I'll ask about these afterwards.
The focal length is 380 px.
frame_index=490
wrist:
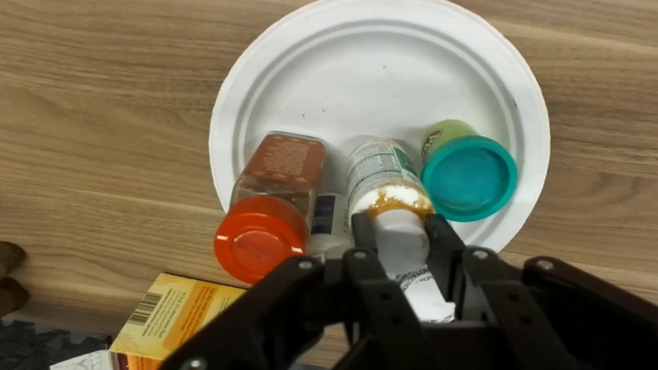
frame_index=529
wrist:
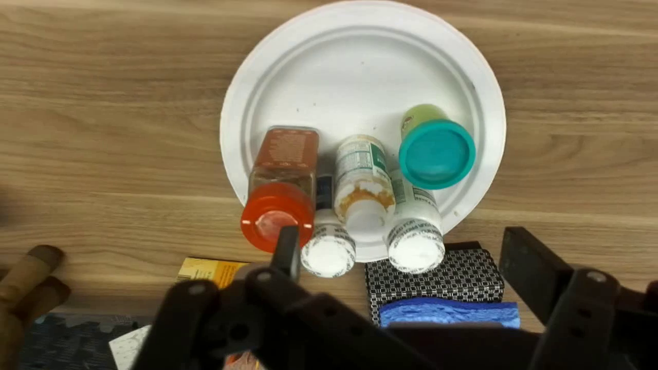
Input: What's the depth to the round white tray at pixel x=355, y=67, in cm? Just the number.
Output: 28.0
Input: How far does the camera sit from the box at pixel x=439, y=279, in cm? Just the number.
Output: 32.8
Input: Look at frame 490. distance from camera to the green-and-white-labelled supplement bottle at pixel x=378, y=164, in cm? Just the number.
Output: 19.6
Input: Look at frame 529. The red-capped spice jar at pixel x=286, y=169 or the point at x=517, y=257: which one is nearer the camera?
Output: point at x=517, y=257
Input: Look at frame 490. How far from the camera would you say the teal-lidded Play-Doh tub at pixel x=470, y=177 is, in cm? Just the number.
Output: 20.7
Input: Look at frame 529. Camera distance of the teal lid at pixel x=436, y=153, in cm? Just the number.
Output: 25.3
